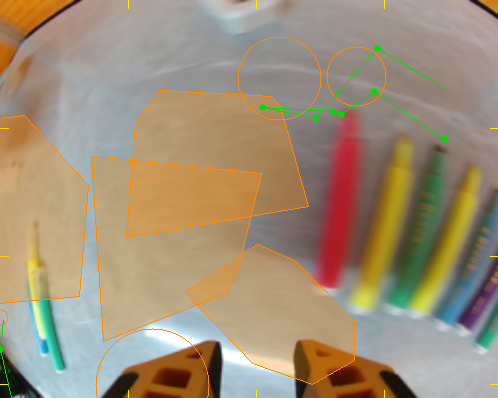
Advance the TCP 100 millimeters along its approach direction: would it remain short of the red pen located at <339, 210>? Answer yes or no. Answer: No
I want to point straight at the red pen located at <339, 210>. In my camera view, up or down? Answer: up
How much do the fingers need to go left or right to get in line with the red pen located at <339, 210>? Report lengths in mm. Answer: 51 to the right
